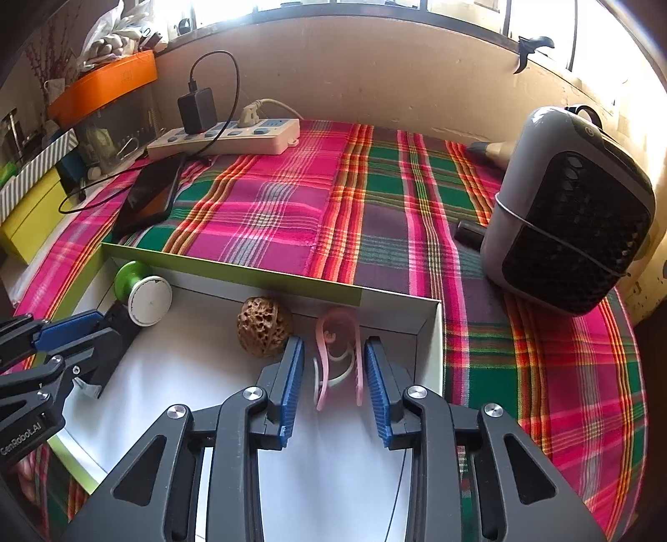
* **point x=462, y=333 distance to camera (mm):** 140
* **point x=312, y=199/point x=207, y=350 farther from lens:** point x=312, y=199
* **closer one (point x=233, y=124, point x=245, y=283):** point x=245, y=283
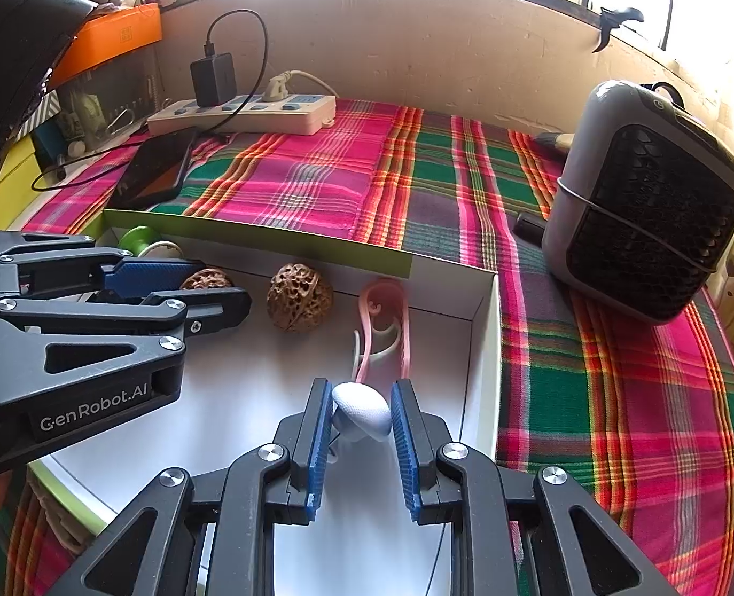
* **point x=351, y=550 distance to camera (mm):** 92
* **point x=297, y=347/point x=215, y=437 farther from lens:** point x=297, y=347
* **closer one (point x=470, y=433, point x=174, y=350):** point x=174, y=350
